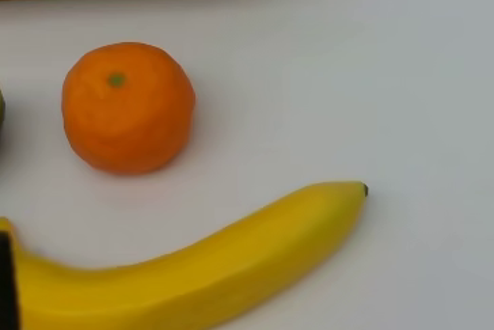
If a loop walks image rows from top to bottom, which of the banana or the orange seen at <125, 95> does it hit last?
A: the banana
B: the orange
A
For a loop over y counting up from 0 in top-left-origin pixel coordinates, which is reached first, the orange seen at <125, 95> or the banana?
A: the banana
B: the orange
B
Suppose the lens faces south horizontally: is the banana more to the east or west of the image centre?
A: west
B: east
B
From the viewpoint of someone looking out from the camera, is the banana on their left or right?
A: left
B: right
A
